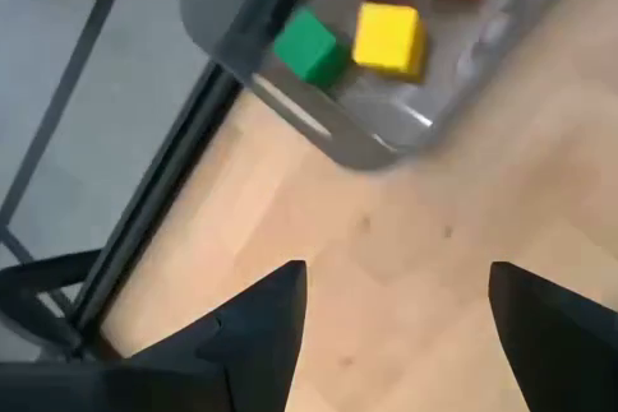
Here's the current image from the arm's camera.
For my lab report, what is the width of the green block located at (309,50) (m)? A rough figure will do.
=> The green block located at (309,50): about 0.03 m.
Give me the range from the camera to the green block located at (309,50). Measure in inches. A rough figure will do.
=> Approximately 9 in.
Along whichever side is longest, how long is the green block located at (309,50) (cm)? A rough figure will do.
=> About 4 cm.
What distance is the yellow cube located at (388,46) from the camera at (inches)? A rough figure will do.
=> I'd say 8 in.
